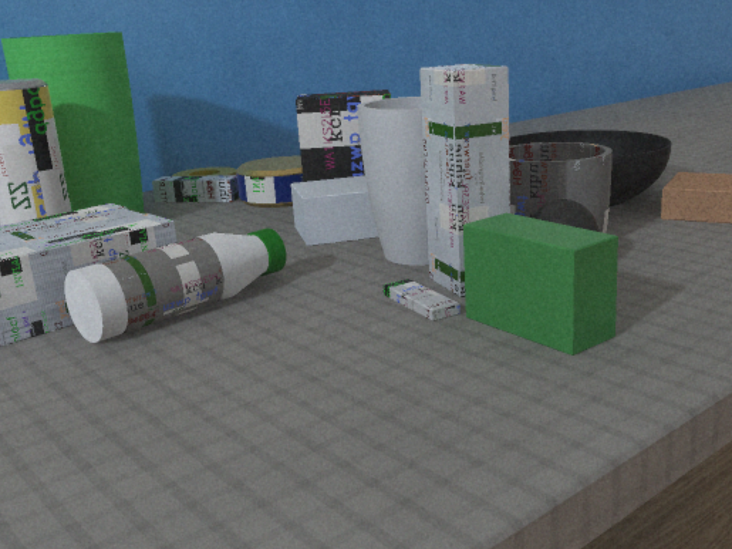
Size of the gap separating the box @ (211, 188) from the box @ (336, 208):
13.6 cm
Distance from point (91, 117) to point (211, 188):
13.8 cm
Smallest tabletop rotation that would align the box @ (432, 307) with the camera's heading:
27 deg
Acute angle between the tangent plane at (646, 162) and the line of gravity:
7 deg
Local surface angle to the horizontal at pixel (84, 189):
87 deg
